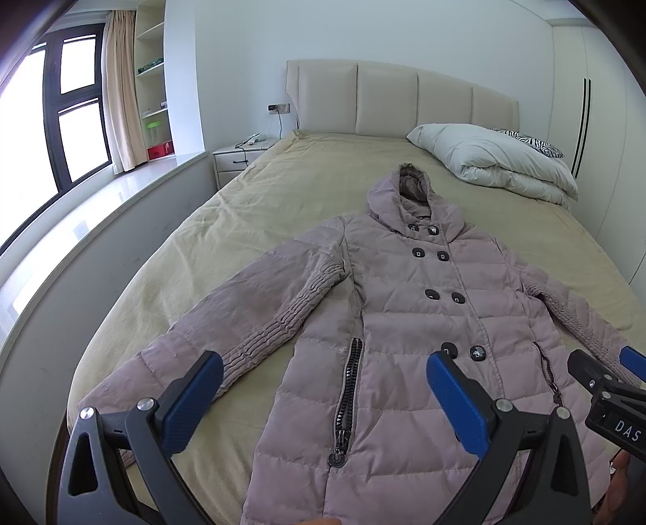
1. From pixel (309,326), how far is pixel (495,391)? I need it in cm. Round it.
Going straight from pixel (309,326) to pixel (495,391) covers 28 cm.
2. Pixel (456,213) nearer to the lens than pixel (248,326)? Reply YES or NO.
NO
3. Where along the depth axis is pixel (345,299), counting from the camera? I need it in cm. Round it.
Pixel (345,299) sits 36 cm from the camera.
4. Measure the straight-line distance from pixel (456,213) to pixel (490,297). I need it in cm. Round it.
The straight-line distance between pixel (456,213) and pixel (490,297) is 26 cm.
